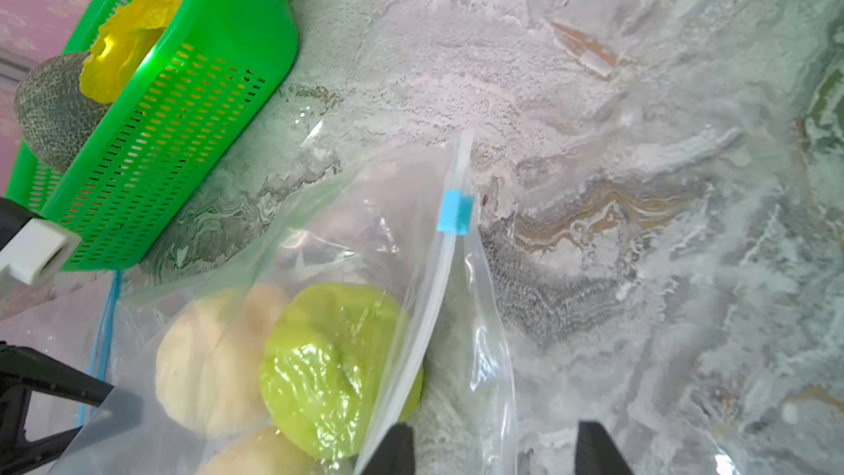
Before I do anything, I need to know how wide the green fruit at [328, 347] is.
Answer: Approximately 0.053 metres.
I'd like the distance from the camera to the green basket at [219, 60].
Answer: Approximately 0.358 metres.
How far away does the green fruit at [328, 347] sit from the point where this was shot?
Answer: Approximately 0.200 metres.
